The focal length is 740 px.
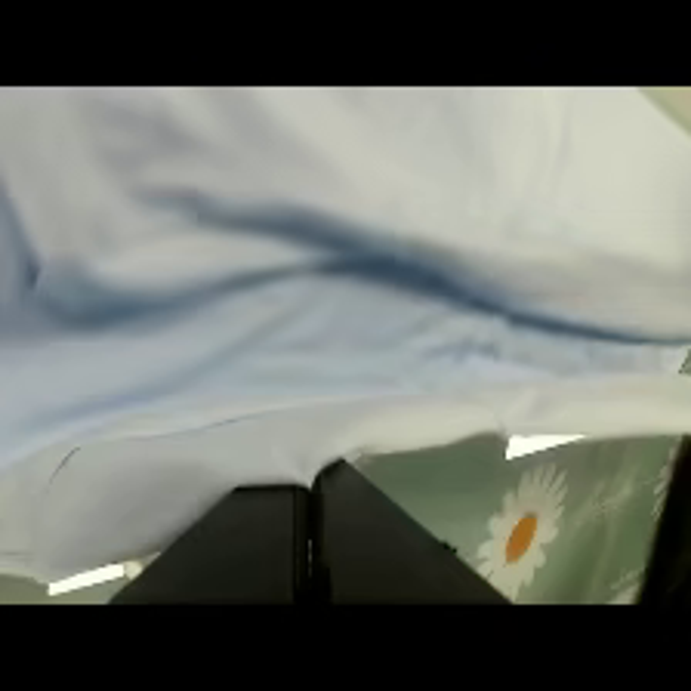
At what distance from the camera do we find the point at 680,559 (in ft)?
2.595

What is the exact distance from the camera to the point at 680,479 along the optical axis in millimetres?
723

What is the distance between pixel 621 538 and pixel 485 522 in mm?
252

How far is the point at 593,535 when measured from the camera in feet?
2.039

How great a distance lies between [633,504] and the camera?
0.661 m

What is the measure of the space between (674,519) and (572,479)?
0.886ft

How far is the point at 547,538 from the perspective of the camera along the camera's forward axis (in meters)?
0.560

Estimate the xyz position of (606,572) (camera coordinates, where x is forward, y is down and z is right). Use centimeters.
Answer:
(66.9, 19.4, 25.6)

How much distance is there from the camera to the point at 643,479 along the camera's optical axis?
2.152 ft

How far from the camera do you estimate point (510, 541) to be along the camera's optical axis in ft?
1.703

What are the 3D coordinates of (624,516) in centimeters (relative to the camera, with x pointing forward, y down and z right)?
(65.5, 14.1, 26.8)

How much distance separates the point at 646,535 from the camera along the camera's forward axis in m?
0.711

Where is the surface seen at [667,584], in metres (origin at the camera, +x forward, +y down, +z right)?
(0.797, 0.245, 0.372)

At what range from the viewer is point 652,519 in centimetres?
70.7
